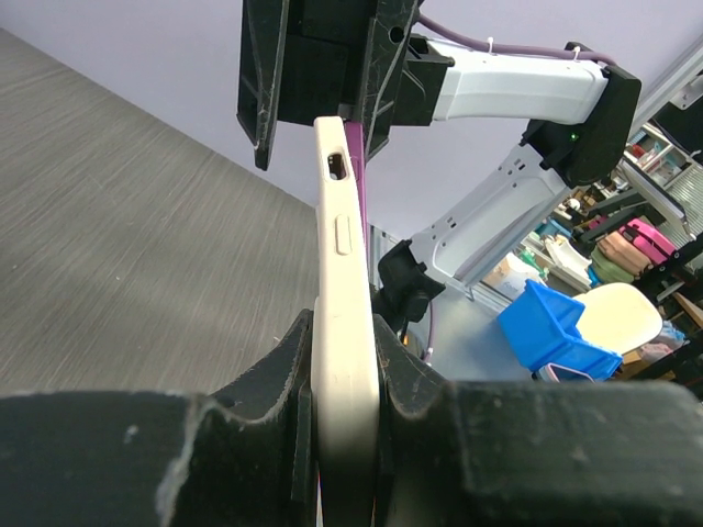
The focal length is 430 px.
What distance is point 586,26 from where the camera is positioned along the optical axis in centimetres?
67.6

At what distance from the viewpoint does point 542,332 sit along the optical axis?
0.820 metres

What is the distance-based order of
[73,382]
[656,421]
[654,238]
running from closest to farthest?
[656,421], [73,382], [654,238]

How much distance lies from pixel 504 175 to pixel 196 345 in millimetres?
404

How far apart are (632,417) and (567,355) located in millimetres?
884

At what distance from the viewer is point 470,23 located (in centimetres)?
67.7

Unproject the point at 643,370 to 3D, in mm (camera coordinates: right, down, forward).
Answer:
(2071, 746, 3041)

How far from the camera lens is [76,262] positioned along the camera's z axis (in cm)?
45.3

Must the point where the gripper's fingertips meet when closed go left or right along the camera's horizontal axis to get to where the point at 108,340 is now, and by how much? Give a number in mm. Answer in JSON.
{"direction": "left", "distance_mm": 233}

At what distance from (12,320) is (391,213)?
671 mm

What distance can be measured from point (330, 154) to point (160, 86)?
74.1cm

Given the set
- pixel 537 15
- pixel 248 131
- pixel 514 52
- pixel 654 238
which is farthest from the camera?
pixel 654 238

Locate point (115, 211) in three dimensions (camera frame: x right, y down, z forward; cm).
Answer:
(-29.7, -6.8, 53.7)

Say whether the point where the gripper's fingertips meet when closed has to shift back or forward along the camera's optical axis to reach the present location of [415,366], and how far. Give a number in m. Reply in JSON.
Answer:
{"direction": "back", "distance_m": 0.055}

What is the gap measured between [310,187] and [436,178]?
248 mm

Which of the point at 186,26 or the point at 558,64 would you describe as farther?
the point at 186,26

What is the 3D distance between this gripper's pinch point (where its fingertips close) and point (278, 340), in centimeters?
40.7

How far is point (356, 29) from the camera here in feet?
0.798

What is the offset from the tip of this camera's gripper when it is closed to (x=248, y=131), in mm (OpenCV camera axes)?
(-54, -93, 90)

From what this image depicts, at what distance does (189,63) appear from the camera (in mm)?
725

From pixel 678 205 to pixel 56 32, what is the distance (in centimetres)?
119.5

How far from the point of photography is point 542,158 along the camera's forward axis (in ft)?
1.586

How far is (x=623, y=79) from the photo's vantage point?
15.78 inches

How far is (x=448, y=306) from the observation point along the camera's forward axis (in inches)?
33.49

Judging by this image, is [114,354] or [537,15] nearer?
[114,354]

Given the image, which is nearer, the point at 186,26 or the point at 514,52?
the point at 514,52

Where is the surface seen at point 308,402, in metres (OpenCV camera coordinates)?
(-0.008, 0.025, 0.080)
